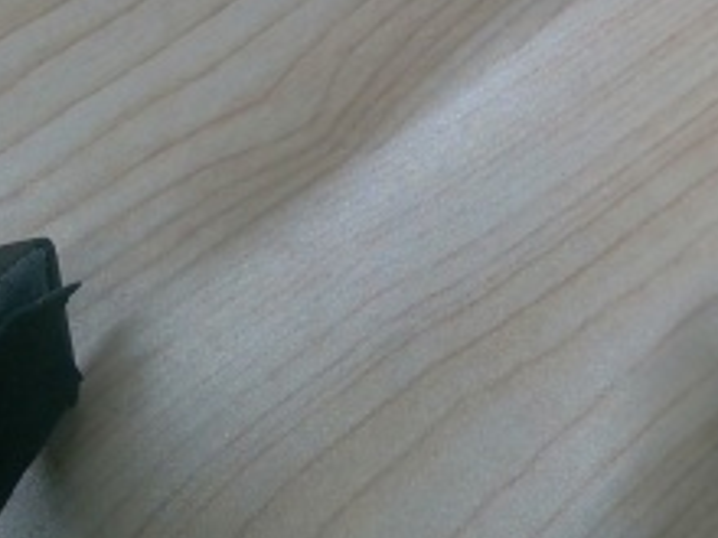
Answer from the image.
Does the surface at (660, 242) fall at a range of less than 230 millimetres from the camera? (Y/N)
Y

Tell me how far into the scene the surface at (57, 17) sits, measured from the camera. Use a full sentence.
From the viewpoint of this photo, the surface at (57, 17) is 125 millimetres away.

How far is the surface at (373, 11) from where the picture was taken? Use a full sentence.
By my estimate, the surface at (373, 11) is 124 millimetres from the camera.

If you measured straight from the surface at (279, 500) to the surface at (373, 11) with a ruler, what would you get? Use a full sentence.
The vector from the surface at (279, 500) to the surface at (373, 11) has a length of 83 millimetres.

